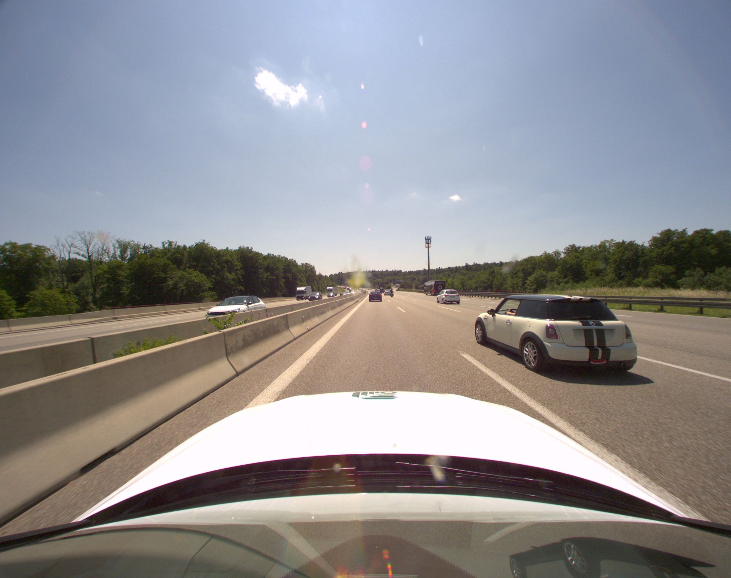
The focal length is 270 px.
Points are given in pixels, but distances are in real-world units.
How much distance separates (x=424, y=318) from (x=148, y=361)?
12100mm

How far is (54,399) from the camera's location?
7.47 feet

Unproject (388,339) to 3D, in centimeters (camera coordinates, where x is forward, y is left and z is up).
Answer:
(823, -53, -156)

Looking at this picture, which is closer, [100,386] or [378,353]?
[100,386]

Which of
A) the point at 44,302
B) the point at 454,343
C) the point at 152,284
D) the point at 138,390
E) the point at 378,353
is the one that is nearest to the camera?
the point at 138,390

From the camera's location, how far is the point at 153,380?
3.27 m

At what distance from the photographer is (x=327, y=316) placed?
47.2 feet

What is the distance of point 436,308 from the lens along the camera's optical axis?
2145 cm

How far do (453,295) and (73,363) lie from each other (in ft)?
83.9

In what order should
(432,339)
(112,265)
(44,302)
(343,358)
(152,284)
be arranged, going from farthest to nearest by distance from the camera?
(112,265), (152,284), (44,302), (432,339), (343,358)

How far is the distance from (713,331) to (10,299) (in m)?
86.3

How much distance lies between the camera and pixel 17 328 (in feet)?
60.0

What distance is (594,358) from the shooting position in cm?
368

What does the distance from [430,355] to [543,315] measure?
7.98 ft

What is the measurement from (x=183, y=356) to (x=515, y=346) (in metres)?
5.93

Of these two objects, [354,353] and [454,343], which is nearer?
[354,353]

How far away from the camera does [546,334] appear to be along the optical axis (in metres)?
4.63

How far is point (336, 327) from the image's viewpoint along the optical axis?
11.1 meters

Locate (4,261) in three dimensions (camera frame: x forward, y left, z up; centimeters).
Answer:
(7212, 9647, 675)

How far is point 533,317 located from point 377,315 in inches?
442

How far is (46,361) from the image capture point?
375cm

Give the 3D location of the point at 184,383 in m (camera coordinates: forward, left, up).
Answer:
(3.71, 2.52, -1.28)

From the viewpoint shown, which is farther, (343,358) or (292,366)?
(343,358)
